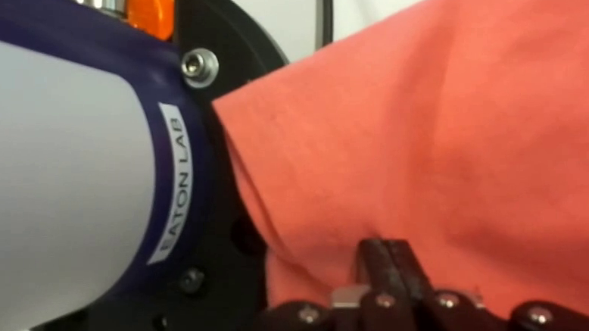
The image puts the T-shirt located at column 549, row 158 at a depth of 6.9 in.
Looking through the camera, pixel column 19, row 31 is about 4.8 in away.
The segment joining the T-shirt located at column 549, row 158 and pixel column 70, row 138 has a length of 5.5 in.
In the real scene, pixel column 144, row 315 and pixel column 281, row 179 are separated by 3.4 in, point to point.
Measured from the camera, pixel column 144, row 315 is 8.5 in away.
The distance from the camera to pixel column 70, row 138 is 5.1 in.
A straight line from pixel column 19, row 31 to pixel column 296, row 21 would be 4.2 in long.
